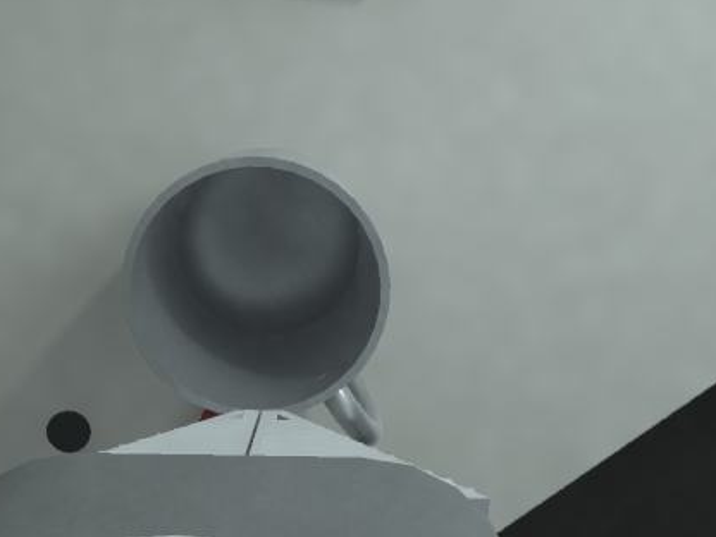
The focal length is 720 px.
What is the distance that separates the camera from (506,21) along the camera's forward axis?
0.301m

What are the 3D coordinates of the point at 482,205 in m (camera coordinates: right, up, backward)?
(0.054, 0.027, -0.316)

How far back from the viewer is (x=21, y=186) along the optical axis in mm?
298

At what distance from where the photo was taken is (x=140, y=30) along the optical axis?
0.290 metres

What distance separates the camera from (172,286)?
28.3 cm

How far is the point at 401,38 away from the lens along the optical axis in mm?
299

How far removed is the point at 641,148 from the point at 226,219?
0.593ft

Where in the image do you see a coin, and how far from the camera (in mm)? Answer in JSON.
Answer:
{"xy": [67, 431], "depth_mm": 319}

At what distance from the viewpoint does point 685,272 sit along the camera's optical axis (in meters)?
0.329

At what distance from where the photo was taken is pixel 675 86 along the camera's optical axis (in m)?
0.312

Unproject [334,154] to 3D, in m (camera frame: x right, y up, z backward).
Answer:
(-0.010, 0.049, -0.306)

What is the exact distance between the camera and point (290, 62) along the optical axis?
0.297 m

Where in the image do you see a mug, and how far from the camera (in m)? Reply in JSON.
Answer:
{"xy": [260, 290], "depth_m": 0.311}
